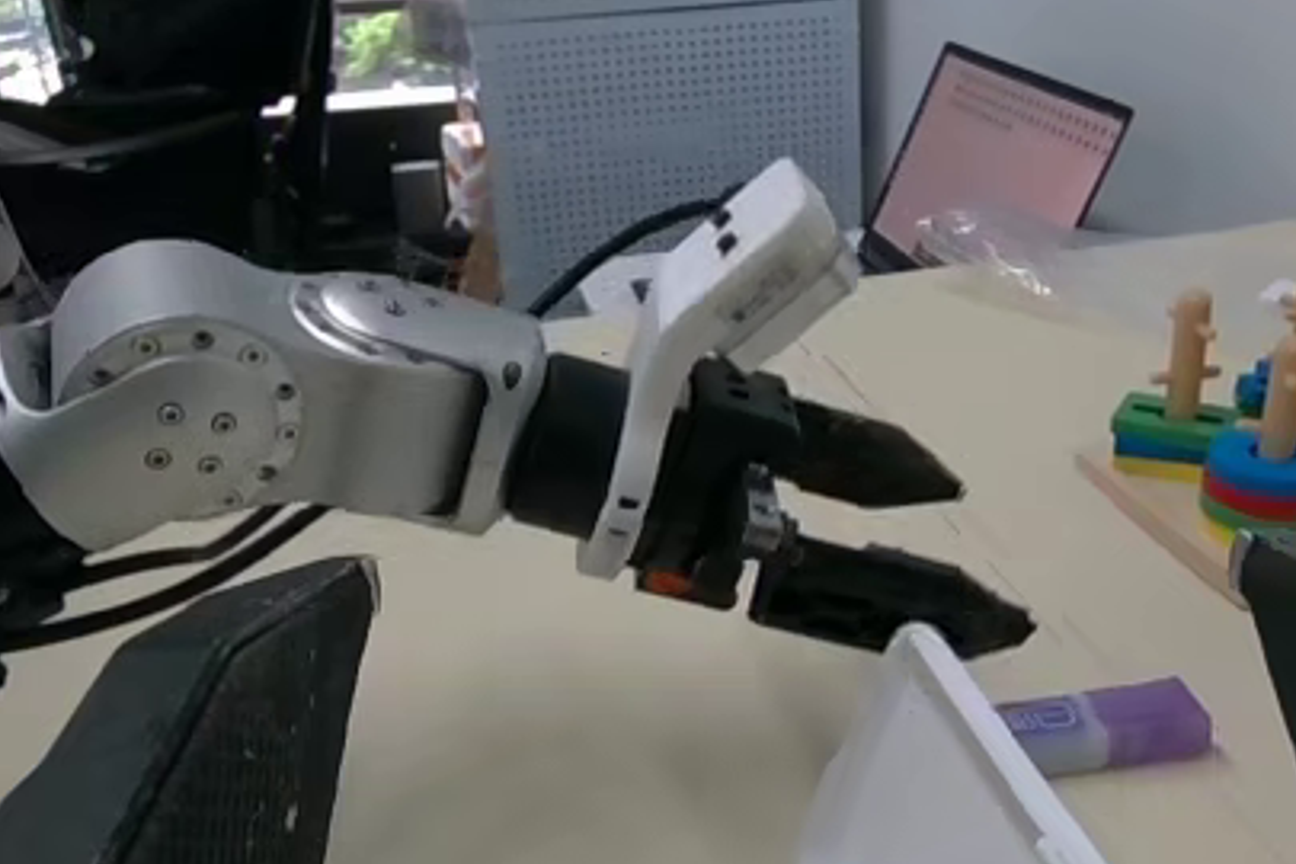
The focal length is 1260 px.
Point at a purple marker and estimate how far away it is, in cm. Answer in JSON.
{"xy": [1105, 724], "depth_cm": 39.2}
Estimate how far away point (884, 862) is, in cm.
30.3
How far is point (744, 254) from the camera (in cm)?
30.3
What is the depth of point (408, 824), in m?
0.384
